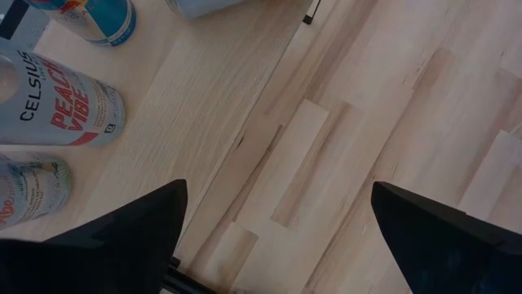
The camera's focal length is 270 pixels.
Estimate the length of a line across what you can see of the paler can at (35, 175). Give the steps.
Actual span ≈ 5.0 cm
Endpoints: (35, 153), (35, 217)
Apparent span = 217 - 153 = 64 px
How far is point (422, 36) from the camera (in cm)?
38.3
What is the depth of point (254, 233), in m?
0.38
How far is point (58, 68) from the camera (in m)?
0.16
